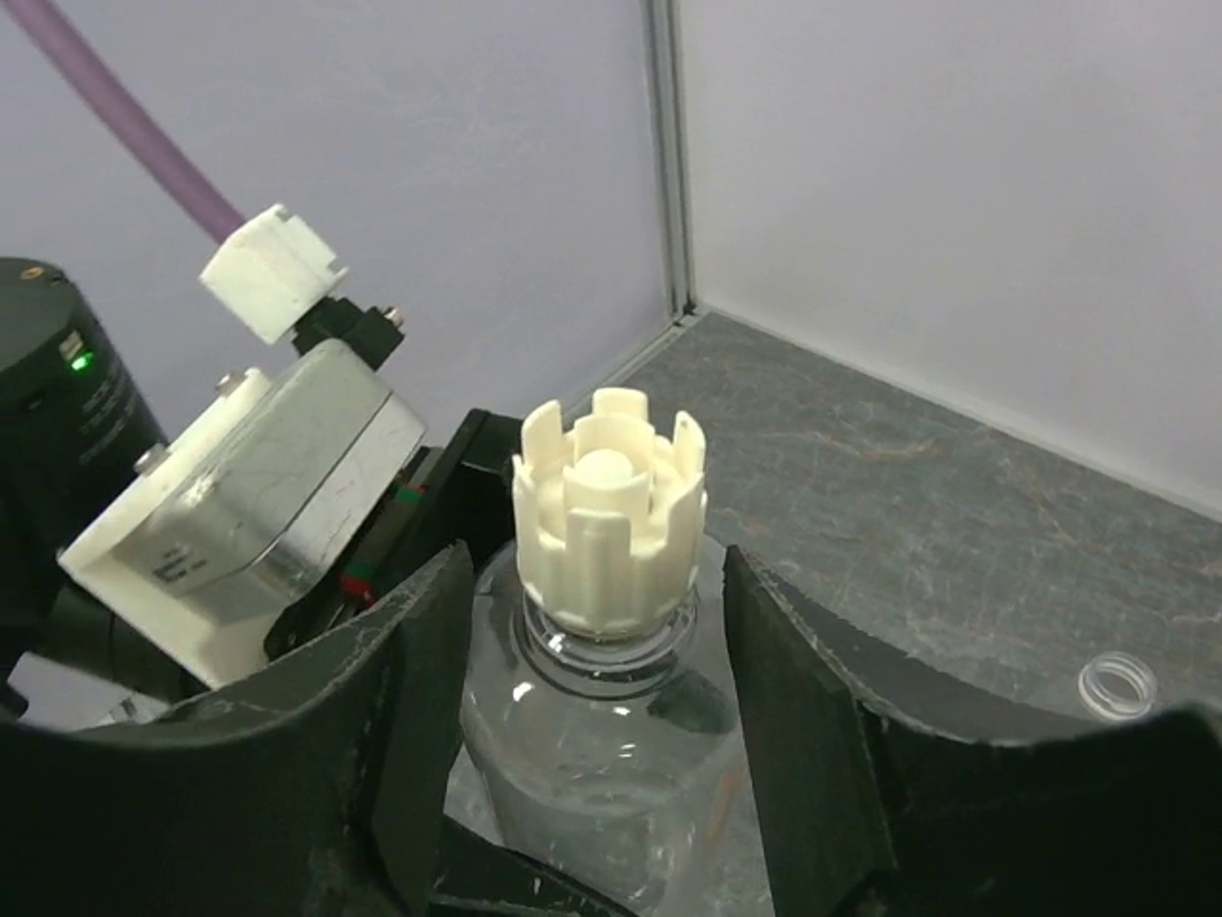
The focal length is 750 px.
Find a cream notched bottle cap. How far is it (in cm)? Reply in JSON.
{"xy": [608, 491], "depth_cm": 11.2}
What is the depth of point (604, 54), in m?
0.782
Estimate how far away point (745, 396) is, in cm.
87.6
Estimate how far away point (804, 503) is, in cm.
75.4
